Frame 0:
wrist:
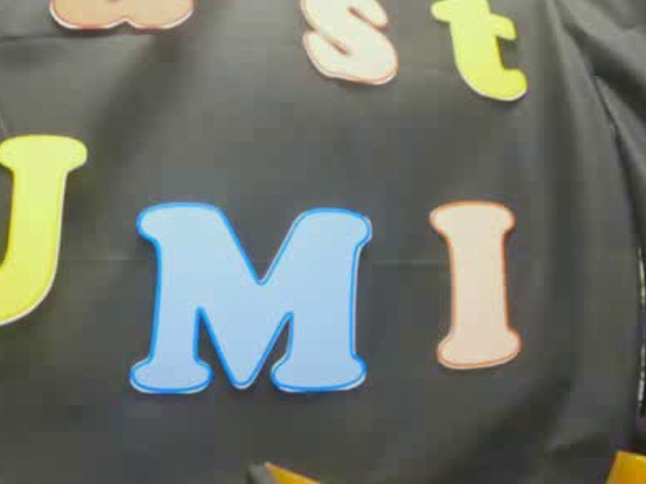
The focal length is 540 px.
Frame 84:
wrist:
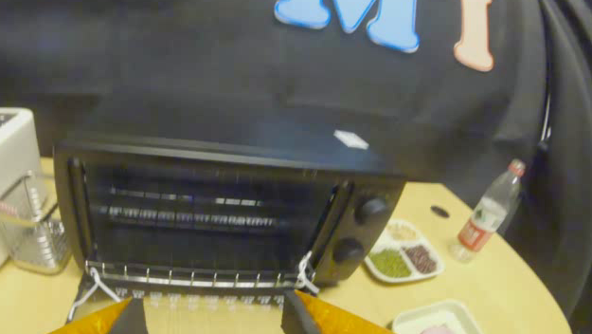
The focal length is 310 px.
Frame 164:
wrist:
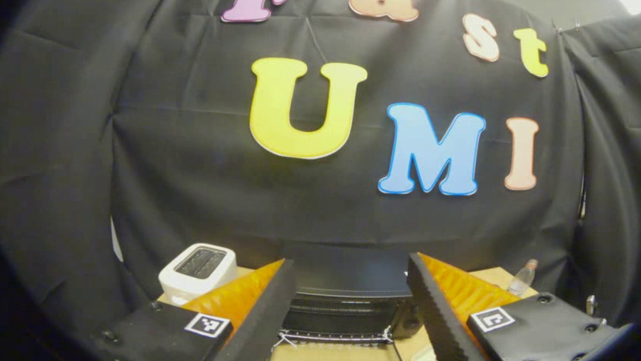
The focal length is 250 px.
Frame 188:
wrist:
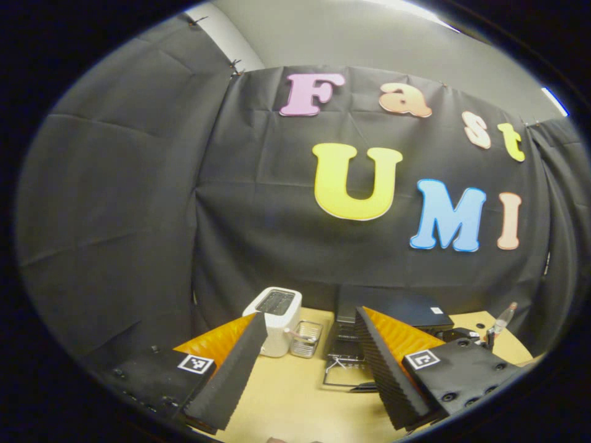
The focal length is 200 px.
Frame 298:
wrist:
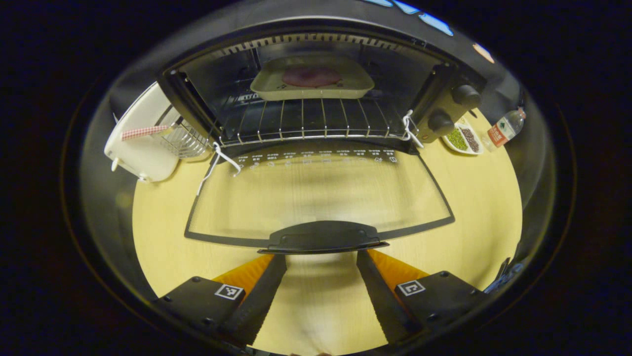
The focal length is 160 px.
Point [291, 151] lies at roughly 9 inches from the camera.
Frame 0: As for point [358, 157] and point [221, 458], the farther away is point [358, 157].
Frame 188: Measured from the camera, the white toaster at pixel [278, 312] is 19 inches away.
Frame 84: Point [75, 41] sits 15 inches from the camera.
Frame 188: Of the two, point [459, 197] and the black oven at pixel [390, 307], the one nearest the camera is the black oven at pixel [390, 307].
